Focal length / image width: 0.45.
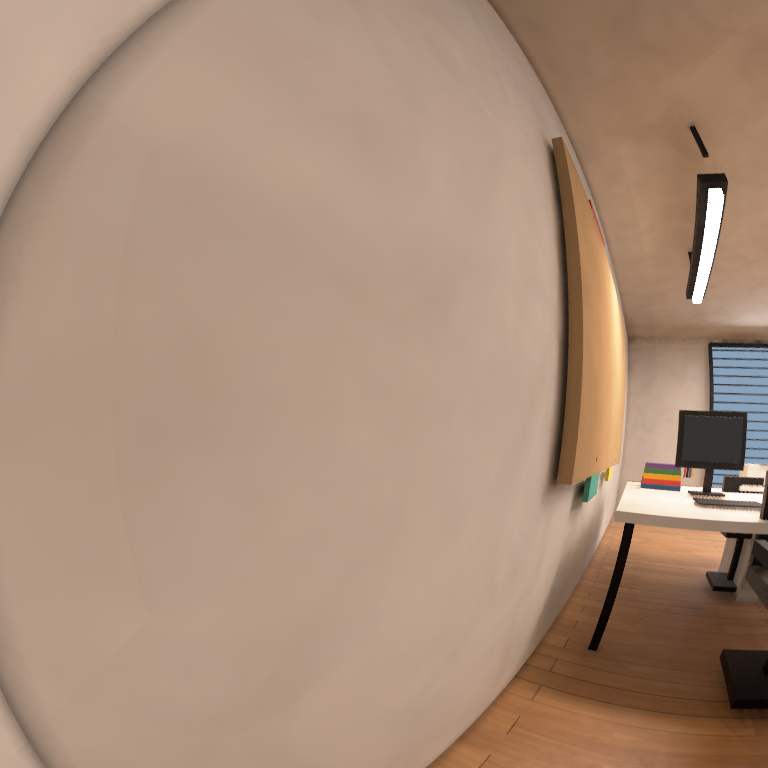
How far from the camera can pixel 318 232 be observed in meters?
0.313

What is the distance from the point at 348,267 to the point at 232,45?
0.288 meters

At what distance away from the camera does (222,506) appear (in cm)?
24.8

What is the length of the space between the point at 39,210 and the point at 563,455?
1.177 m

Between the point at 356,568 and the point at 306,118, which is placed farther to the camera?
the point at 356,568

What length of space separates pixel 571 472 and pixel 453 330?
714mm

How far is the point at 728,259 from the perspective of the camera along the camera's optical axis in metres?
2.117

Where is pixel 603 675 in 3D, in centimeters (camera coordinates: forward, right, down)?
(91.7, 96.2, 127.7)

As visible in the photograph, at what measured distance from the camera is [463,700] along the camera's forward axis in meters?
0.653

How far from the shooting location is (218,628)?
233 mm

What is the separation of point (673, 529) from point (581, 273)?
468.8 centimetres

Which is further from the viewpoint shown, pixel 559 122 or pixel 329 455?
pixel 559 122

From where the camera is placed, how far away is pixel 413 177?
424 mm

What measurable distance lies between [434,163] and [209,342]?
1.436ft

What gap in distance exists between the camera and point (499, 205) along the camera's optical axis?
644mm

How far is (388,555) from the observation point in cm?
40.1

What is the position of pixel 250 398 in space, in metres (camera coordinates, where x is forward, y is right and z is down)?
(0.269, -0.109, 0.012)

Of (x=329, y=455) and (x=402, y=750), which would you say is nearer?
(x=329, y=455)

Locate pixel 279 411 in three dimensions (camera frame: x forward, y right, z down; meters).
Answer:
(0.290, -0.090, 0.024)

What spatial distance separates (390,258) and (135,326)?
0.287 meters

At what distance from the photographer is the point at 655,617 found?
1310 mm

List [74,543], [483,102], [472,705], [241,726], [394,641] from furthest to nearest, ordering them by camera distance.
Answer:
[472,705] > [483,102] > [394,641] > [241,726] > [74,543]

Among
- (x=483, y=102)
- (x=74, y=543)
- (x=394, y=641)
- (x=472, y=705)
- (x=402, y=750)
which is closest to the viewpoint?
(x=74, y=543)
